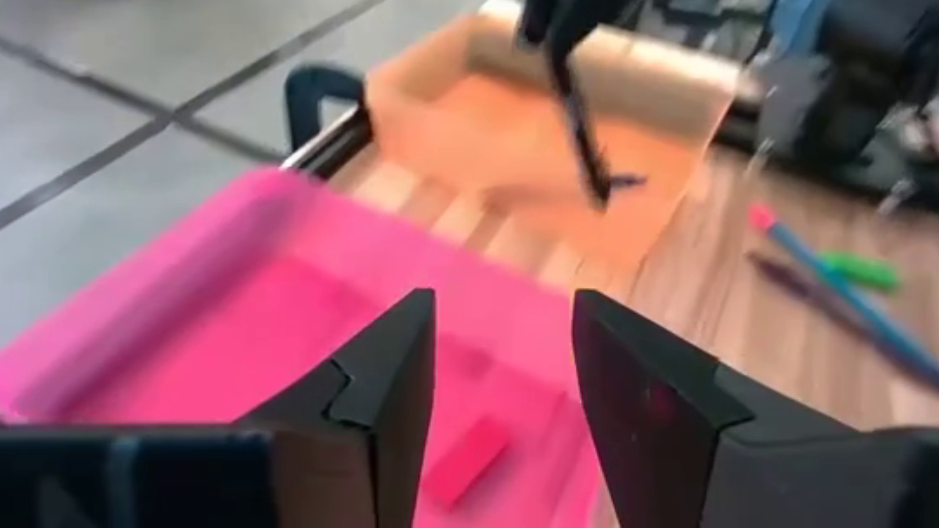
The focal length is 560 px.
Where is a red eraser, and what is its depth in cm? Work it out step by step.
Location: (479, 447)
Endpoints: (432, 497), (500, 423)
Span in pixels = sqrt((500 - 432)**2 + (497 - 423)**2) = 100 px
True span ~ 5.0 cm
Depth = focal length * true span / span in pixels = 560 * 5.0 / 100 = 28.0 cm
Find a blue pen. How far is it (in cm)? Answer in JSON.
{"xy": [896, 339], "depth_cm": 36.1}
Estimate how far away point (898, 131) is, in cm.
48.0
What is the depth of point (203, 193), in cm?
175.4
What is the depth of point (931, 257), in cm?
42.9
